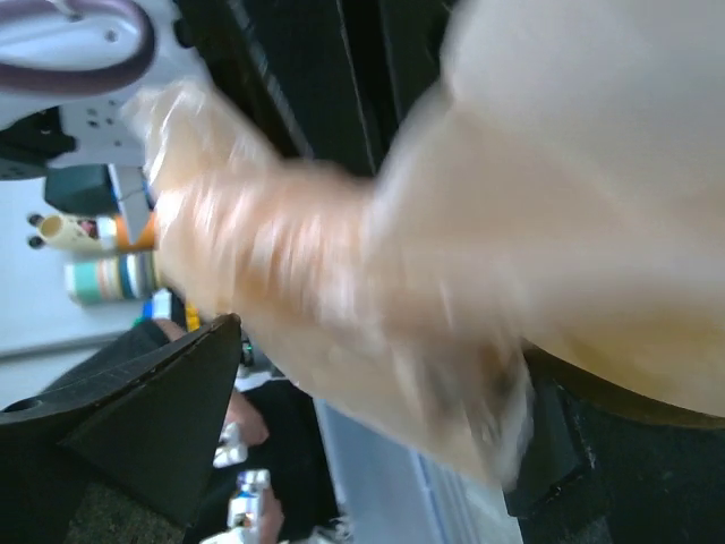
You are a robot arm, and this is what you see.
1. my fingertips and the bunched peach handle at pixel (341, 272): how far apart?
~64mm
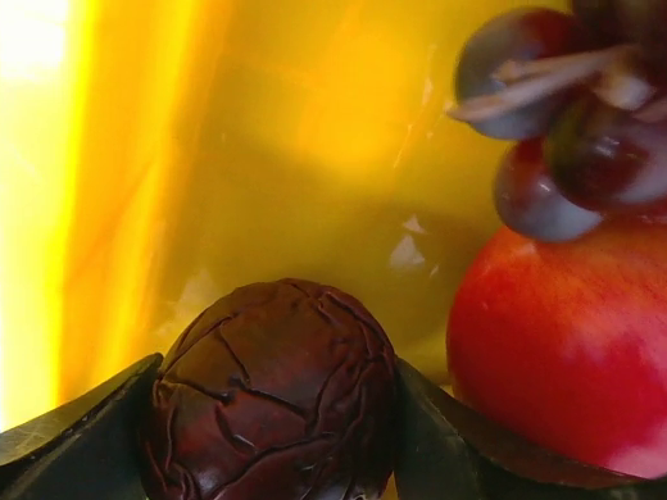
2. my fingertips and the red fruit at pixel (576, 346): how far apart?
~81mm
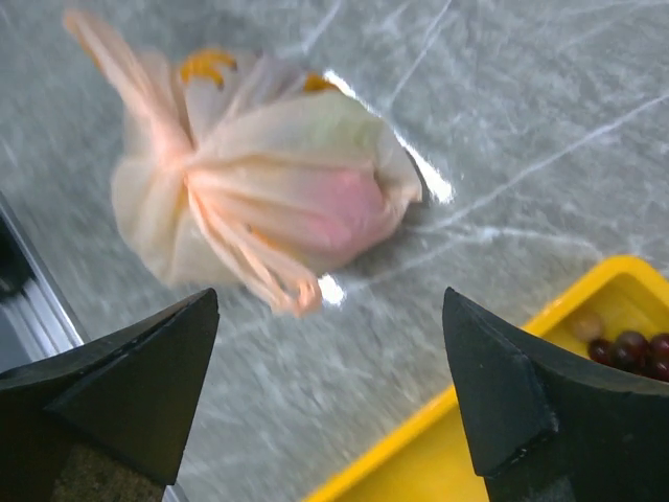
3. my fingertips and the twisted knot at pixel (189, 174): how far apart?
~217mm
